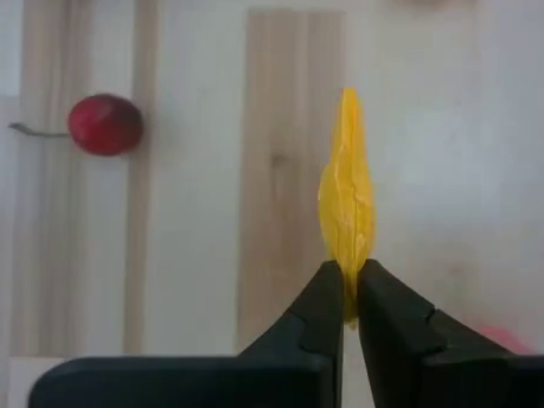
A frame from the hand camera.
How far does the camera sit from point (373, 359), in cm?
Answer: about 8.0 cm
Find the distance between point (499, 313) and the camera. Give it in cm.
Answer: about 13.9 cm
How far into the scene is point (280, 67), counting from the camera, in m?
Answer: about 0.150 m
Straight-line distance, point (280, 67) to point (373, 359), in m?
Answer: about 0.113 m
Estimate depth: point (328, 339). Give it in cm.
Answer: about 6.2 cm
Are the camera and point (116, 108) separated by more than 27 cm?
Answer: no
